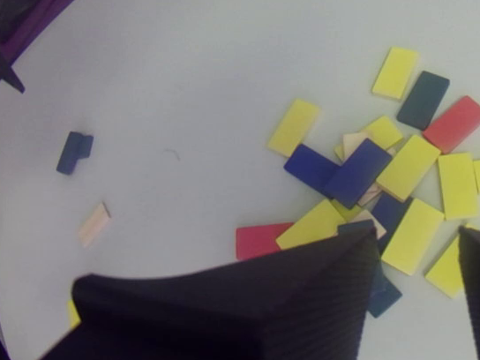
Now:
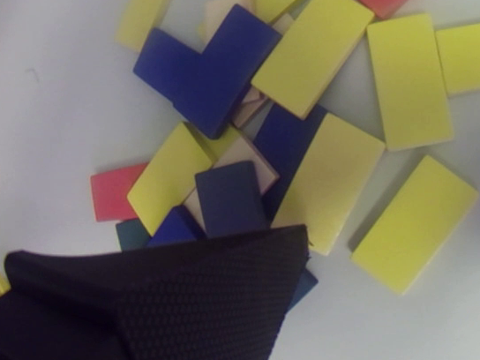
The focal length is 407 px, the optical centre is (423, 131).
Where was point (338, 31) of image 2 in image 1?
[423, 159]
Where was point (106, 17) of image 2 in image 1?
[254, 130]
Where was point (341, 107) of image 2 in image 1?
[422, 196]
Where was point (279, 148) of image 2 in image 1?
[386, 216]
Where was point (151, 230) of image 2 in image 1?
hidden
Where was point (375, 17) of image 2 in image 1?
[441, 152]
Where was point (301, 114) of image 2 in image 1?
[402, 199]
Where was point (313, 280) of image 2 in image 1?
[398, 293]
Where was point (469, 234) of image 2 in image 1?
out of view
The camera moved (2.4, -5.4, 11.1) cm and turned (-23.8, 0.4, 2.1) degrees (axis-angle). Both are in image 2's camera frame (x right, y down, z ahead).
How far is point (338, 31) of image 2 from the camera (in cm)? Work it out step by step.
Match in image 1: (423, 159)
Lens distortion: small
With the camera's turn undone = (423, 159) rotated by (23.8, -0.4, -2.1) degrees = (418, -16)
Shift in x = 418 − 338 = 80 px
Pixels from centre = 418 − 423 = -5 px
Depth = (focal length × move right − pixels from centre × move ahead) ÷ shift = (407 × 2.4 − (-5) × 11.1) ÷ 80 = (976.8 − (-55.5)) ÷ 80 = 1032.3 ÷ 80 = 12.9 cm
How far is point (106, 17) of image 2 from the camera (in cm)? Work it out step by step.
Match in image 1: (254, 130)
Lens distortion: too large to triangulate
Depth by eye ≈ 14.2 cm
